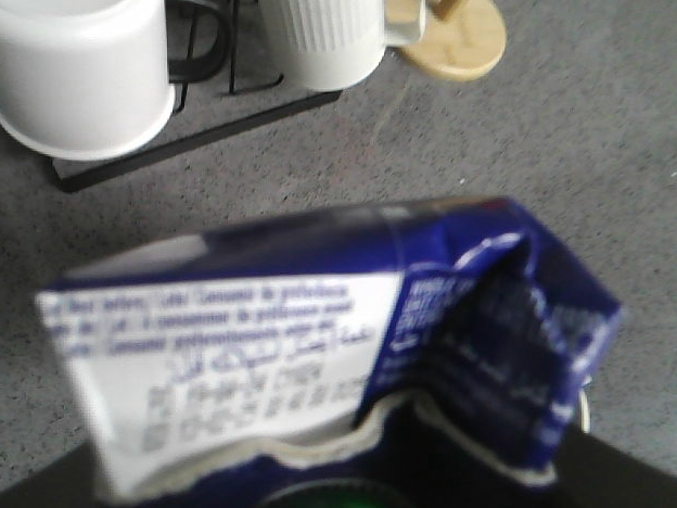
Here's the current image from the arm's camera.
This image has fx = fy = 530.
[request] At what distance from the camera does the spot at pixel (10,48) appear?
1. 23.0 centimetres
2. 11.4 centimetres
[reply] 1
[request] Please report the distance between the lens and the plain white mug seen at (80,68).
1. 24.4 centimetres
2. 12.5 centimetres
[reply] 1
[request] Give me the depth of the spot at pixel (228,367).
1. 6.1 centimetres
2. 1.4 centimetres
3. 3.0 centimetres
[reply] 1
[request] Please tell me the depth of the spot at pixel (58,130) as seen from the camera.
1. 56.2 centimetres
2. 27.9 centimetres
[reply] 2
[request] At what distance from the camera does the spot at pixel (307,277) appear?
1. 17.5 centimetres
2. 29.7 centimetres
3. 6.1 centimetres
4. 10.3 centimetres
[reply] 3
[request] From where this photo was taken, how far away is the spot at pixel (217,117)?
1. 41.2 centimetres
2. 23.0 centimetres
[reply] 1
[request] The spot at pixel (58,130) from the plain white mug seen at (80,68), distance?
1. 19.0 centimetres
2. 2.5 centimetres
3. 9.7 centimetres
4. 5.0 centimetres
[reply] 4
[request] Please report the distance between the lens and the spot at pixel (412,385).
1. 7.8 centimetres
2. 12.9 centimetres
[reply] 1
